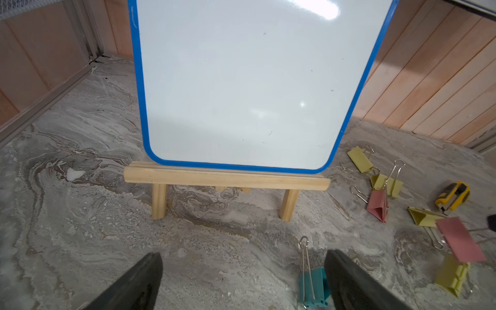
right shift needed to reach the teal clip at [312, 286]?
Yes
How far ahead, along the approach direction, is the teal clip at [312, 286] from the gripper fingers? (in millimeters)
46 millimeters
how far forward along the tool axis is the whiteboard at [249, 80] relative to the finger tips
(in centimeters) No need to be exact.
10 centimeters
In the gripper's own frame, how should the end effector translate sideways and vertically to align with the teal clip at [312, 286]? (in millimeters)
Right by 74 millimeters, then down by 111 millimeters
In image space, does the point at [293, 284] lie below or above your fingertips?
Below
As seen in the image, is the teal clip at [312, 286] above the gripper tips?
No
